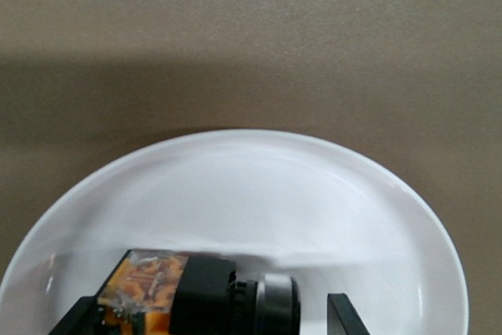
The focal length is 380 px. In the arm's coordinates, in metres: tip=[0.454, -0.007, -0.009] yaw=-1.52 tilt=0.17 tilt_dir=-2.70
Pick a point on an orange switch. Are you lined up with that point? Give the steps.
Orange switch: pixel (198, 312)
Spot straight below the gripper: (214, 301)
Offset right in the image: about -0.005 m
Offset up in the image: about 0.024 m, after correcting for the viewing angle (in raw pixels, the point is below the landing spot)
Image right, in the arm's axes = (cos(yaw), sin(yaw)) = (cos(-1.52), sin(-1.52)) = (0.051, -0.999)
Image up, in the arm's axes = (-sin(yaw), cos(yaw)) = (0.999, 0.051)
Move = offset right * image right + offset up * image up = -0.005 * (0.051, -0.999) + 0.024 * (0.999, 0.051) = (0.024, 0.006) m
Target = tip + move = (0.454, -0.007) + (0.024, 0.006) = (0.478, -0.001) m
Length of the move = sqrt(0.024^2 + 0.006^2) = 0.025 m
Lined up (within 0.02 m)? 0.025 >= 0.02, so no
